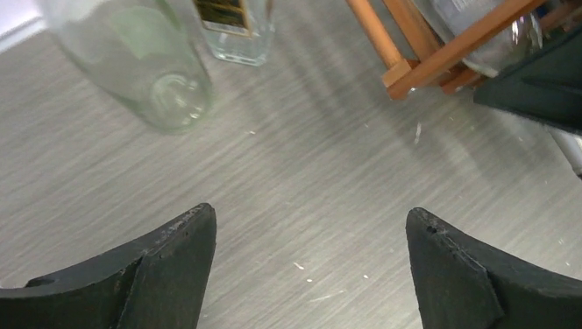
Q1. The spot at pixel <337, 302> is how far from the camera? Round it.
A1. That's 37 cm.

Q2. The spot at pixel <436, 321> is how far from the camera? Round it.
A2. That's 11 cm.

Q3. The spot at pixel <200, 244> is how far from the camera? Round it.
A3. That's 13 cm.

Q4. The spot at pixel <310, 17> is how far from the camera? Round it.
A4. That's 43 cm.

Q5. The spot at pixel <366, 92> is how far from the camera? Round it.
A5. That's 41 cm.

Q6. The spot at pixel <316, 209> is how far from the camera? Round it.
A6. That's 39 cm.

